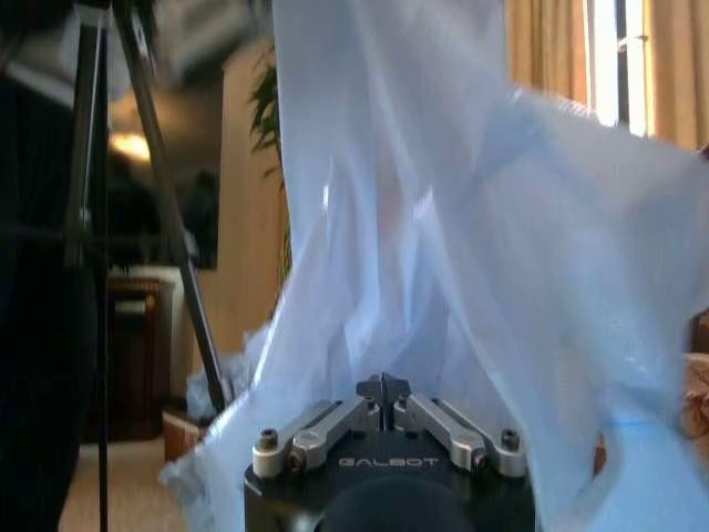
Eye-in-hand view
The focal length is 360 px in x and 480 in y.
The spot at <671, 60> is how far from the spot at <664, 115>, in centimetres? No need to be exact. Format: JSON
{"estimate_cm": 23}
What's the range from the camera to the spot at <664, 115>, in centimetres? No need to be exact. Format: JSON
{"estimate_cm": 188}
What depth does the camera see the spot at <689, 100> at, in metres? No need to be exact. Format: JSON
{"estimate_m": 1.84}
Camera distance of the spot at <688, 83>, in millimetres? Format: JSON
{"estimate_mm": 1847}
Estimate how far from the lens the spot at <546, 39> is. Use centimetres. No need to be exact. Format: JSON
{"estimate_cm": 214}
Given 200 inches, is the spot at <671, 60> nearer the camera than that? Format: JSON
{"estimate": true}
